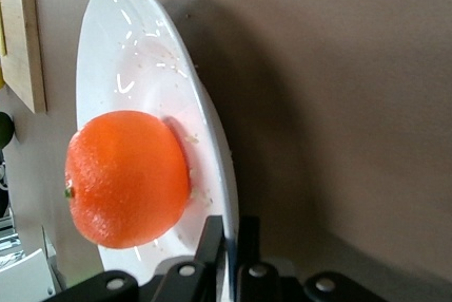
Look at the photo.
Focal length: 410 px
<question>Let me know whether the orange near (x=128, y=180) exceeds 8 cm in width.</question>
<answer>no</answer>
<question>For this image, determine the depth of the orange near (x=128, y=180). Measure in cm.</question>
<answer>18.8</answer>
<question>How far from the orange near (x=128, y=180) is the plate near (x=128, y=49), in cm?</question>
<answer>8.2</answer>
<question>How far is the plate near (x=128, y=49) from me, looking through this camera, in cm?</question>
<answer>23.5</answer>
